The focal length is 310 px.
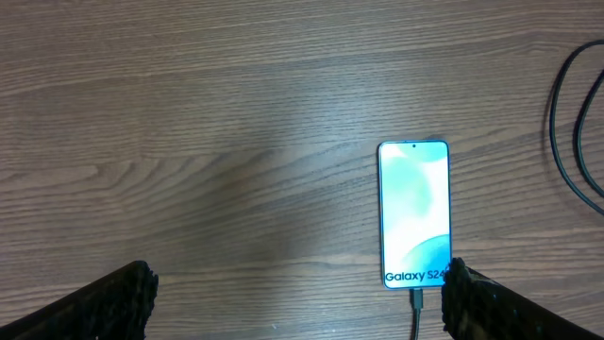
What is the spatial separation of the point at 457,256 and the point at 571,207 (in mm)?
142

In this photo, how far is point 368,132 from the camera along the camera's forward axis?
0.331m

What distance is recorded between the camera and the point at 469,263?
33.8 cm

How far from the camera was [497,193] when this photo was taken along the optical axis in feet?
1.108

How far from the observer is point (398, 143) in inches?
12.76

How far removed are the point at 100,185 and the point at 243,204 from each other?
154 millimetres

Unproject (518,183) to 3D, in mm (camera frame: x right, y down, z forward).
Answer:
(240, 15, 338)

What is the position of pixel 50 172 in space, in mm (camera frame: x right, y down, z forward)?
(-268, 2, 322)

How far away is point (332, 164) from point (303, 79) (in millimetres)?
96

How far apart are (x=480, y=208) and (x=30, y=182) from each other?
48.6 centimetres

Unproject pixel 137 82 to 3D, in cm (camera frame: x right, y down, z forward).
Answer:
(-17.5, -9.3, 32.3)

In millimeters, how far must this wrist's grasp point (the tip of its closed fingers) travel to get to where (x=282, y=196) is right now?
236

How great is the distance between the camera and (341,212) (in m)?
0.332

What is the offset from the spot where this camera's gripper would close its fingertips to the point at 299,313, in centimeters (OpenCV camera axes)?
(-0.3, 12.2, 23.8)

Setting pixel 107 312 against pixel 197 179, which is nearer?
pixel 107 312

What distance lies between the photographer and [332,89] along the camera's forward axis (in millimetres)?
329

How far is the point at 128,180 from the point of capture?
324mm

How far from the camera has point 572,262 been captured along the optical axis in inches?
13.48

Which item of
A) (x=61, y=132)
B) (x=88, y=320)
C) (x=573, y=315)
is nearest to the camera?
(x=88, y=320)

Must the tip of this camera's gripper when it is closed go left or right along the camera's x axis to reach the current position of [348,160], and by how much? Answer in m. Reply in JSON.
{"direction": "right", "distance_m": 0.050}

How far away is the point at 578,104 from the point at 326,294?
350mm

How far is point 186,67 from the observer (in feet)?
1.063

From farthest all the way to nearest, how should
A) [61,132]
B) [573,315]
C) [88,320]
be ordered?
[573,315]
[61,132]
[88,320]

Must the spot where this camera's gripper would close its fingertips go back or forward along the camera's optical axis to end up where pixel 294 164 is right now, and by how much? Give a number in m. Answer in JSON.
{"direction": "forward", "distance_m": 0.234}

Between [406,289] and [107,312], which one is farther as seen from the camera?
[406,289]

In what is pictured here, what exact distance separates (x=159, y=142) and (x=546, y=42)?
1.436 feet
